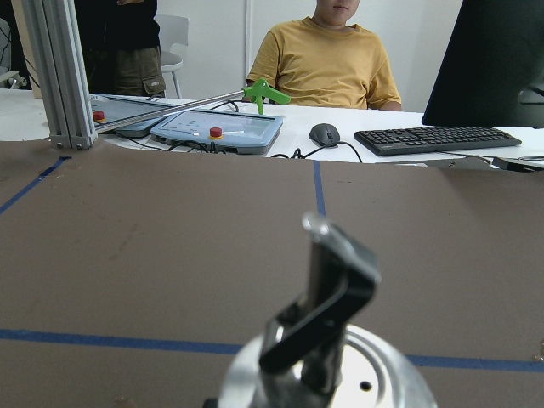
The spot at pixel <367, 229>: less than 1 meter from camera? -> yes
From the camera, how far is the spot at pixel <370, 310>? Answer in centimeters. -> It's about 36.8 centimeters away.
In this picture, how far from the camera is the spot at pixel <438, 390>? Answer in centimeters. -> Looks like 29.8 centimeters.
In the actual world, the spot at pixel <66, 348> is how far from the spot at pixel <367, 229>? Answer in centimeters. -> My estimate is 34.5 centimeters.
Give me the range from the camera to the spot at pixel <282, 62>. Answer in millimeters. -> Approximately 1477 millimeters.
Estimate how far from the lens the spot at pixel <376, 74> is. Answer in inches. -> The spot at pixel <376, 74> sits about 59.1 inches away.
